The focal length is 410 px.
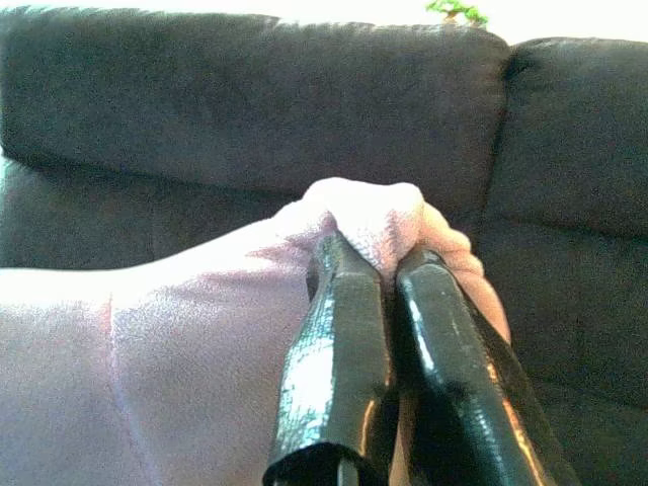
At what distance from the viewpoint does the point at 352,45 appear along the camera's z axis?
42.7 centimetres

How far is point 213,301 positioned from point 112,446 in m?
0.043

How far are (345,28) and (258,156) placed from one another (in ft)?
0.542

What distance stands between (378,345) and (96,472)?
0.091 metres

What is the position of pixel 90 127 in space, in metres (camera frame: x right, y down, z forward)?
(-0.286, -0.125, 0.478)

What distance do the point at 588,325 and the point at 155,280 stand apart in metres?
0.493

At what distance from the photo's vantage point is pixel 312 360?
5.6 centimetres

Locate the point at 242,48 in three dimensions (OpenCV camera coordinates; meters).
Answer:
(-0.095, -0.198, 0.434)

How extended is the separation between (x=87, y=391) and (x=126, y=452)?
1.8cm

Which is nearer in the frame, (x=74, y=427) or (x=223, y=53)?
(x=74, y=427)

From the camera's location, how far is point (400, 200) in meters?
0.092

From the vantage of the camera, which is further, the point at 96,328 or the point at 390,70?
the point at 390,70

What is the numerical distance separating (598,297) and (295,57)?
16.79 inches

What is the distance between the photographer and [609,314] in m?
0.452

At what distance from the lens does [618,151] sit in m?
0.420

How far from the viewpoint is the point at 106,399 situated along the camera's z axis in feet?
0.326

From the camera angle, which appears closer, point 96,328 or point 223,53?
point 96,328

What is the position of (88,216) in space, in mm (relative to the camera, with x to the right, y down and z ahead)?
(-304, -20, 502)

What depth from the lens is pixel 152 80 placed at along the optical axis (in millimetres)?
447

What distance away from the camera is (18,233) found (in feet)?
1.683

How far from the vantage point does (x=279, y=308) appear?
105 millimetres
